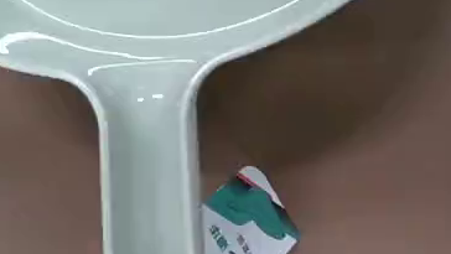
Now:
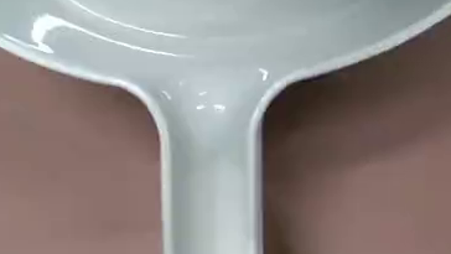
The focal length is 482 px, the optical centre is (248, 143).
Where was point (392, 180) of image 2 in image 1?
out of view
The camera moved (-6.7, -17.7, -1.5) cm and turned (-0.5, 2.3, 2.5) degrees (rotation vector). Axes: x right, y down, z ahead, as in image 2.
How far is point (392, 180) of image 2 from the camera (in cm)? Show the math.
In image 1: out of view, so can't triangulate
Depth ≈ 20.3 cm
